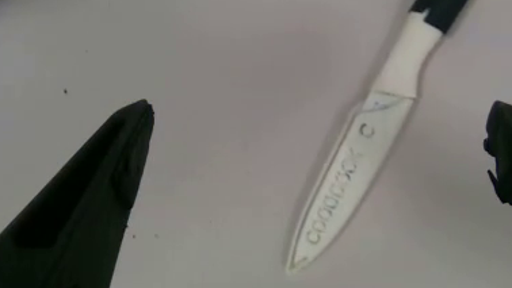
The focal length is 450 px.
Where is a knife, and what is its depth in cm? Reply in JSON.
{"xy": [369, 133], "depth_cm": 23.3}
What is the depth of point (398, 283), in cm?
23.0
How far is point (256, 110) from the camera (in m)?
0.249
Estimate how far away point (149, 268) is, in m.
0.261
